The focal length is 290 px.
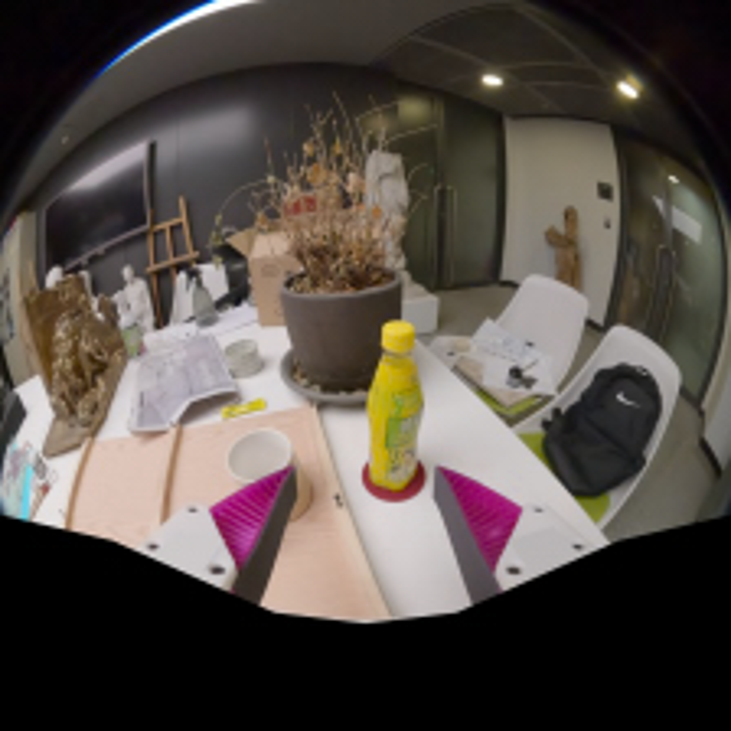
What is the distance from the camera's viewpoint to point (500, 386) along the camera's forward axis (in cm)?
96.7

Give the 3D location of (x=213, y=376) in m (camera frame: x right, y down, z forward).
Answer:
(-0.339, 0.027, 0.573)

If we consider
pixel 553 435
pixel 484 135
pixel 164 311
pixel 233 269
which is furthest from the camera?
pixel 484 135

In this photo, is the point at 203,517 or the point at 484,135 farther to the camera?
the point at 484,135

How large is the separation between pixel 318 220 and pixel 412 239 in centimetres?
274.7

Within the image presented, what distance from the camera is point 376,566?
27.0cm

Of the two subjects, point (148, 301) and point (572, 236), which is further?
point (572, 236)

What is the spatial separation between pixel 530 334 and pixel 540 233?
8.967 feet

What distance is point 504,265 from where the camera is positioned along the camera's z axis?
3.63 metres

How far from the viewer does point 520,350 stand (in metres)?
1.14

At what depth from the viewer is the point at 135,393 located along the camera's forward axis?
1.738ft

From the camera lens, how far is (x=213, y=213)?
6.154ft

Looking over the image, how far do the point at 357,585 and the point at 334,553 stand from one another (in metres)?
0.05

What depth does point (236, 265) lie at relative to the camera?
1.79m

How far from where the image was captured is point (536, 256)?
3056mm

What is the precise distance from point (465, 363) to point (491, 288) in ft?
9.85

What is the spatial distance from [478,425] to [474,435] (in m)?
0.03

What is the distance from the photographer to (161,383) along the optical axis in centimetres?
57.2

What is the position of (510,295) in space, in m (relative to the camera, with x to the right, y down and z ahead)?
(1.939, -0.928, 3.401)

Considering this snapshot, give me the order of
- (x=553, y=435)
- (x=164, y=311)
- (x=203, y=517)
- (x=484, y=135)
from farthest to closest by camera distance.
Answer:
1. (x=484, y=135)
2. (x=164, y=311)
3. (x=553, y=435)
4. (x=203, y=517)

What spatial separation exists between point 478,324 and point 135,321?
2.65 metres

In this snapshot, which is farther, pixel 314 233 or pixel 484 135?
pixel 484 135

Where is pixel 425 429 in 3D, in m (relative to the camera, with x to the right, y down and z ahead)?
(0.101, 0.108, 0.465)
